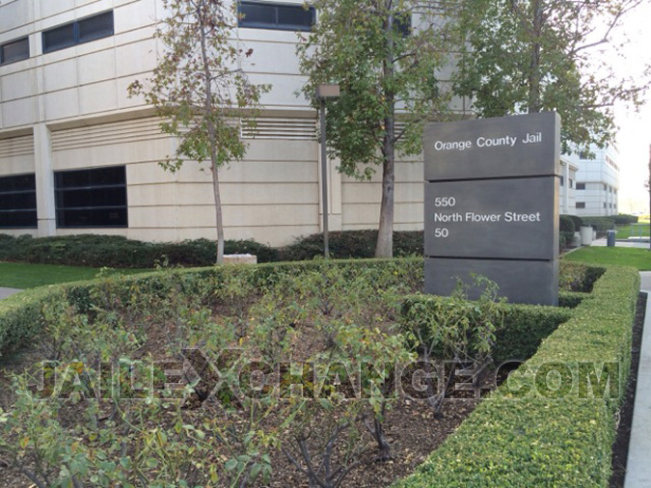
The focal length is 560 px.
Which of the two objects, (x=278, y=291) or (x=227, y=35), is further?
(x=227, y=35)

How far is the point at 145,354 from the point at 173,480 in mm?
3937

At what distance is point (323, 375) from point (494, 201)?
14.6 ft

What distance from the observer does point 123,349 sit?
16.0 feet

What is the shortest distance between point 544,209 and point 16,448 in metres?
5.88

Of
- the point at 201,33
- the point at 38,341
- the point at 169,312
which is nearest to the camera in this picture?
the point at 38,341

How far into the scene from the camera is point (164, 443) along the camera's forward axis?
2.57m

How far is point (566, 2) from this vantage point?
591 inches

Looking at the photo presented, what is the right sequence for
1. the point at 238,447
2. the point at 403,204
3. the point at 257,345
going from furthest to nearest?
the point at 403,204 > the point at 257,345 > the point at 238,447

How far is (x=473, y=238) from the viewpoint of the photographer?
7191 millimetres

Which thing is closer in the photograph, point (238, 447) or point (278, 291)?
point (238, 447)

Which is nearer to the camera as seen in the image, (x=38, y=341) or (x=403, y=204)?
(x=38, y=341)

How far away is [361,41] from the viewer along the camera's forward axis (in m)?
13.3

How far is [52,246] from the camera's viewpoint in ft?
54.0

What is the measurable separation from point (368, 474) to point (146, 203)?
1482cm

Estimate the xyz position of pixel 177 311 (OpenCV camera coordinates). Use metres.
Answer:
(-1.85, 0.85, 7.06)

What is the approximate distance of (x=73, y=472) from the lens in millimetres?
2402

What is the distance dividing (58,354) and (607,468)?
4962mm

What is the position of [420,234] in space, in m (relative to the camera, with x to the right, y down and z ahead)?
(2.96, -0.29, 17.59)

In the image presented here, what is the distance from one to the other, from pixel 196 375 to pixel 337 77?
1015 centimetres

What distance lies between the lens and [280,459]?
157 inches

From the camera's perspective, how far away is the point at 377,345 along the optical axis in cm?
355

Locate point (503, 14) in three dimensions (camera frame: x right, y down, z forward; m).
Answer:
(5.07, -6.51, 15.98)
